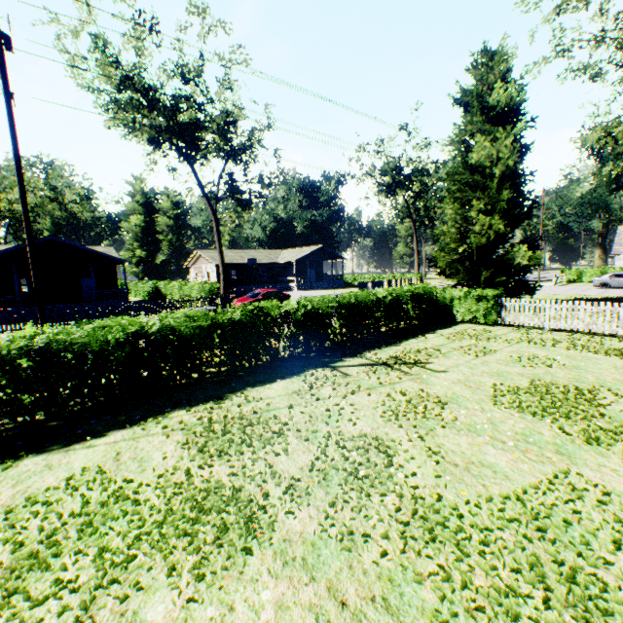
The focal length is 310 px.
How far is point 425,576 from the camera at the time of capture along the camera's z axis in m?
3.17

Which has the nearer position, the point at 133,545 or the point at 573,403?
the point at 133,545

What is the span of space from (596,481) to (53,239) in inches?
1338

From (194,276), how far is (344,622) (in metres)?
51.7

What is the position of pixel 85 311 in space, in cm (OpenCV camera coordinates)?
(-1529, -3, 2105)

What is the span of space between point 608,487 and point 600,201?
97884mm

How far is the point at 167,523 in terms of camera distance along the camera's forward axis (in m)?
3.94

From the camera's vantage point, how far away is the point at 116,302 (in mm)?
28828

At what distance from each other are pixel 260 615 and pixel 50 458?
16.3 ft

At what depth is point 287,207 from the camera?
220ft

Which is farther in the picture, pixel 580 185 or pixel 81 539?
pixel 580 185

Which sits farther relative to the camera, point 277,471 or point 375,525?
point 277,471

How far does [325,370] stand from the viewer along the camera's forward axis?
973 cm

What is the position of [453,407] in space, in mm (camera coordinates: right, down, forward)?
(3124, 2115, 6871)

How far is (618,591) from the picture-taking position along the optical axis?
2.95 m

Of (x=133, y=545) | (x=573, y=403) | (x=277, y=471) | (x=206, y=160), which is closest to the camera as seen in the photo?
(x=133, y=545)

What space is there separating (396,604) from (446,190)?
74.4 feet

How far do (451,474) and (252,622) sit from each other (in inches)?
128

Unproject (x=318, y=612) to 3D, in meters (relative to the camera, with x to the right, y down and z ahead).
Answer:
(0.07, 2.78, 2.88)

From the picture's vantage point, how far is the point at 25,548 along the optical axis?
3.71 meters

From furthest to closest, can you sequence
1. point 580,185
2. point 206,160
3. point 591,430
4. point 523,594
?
1. point 580,185
2. point 206,160
3. point 591,430
4. point 523,594

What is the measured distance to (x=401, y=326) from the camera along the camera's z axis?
16203mm

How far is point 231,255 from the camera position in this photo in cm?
4700
